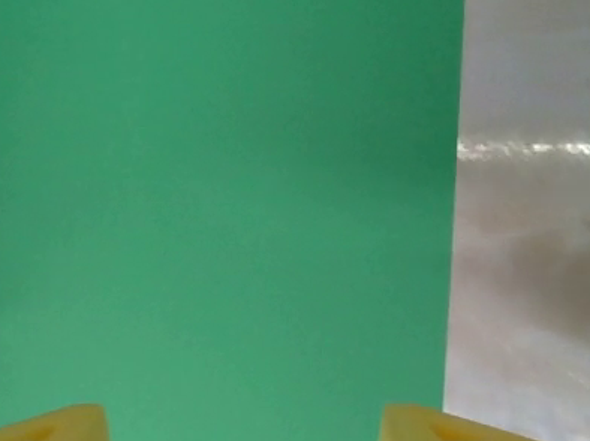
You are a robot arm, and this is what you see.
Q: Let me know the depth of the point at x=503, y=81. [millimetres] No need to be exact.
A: 113
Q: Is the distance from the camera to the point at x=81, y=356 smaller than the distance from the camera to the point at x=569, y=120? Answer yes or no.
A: No
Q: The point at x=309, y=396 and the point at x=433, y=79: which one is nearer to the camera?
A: point at x=433, y=79
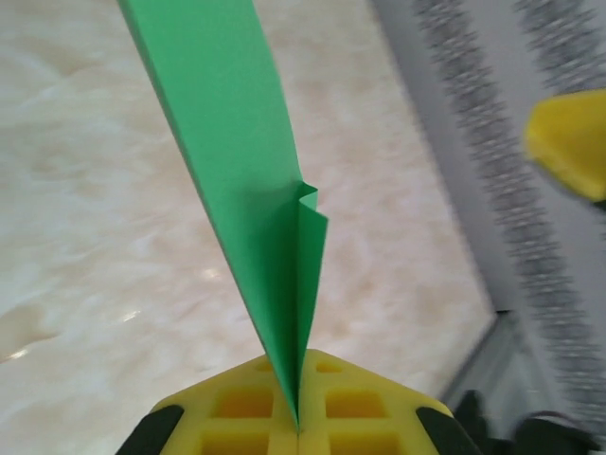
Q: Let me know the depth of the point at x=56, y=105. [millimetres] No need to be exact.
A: 264
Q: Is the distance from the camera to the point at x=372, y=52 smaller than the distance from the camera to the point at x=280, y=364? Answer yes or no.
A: No
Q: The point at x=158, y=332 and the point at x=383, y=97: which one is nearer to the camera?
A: point at x=158, y=332
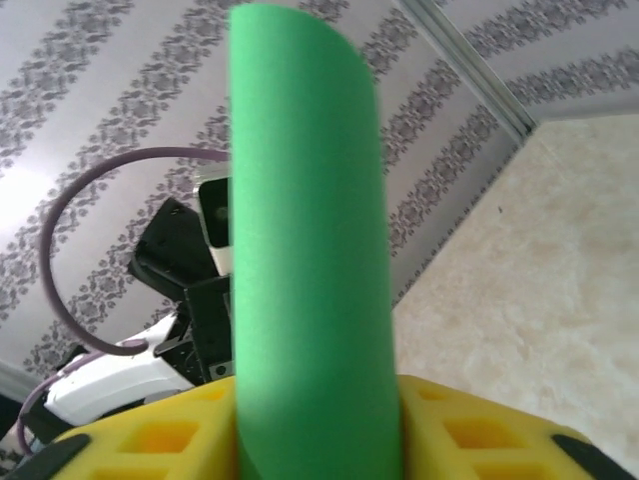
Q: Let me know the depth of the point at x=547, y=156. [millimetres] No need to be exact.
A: 717
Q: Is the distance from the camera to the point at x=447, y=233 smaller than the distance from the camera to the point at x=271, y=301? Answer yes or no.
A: No
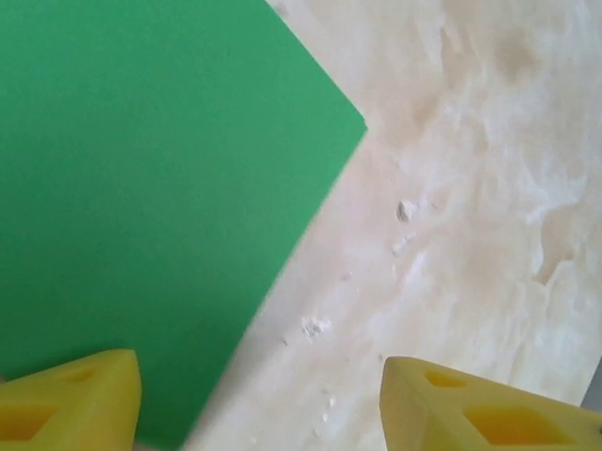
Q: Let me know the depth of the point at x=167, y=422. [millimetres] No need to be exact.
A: 101
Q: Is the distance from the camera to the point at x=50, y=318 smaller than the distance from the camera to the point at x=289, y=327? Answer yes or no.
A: Yes
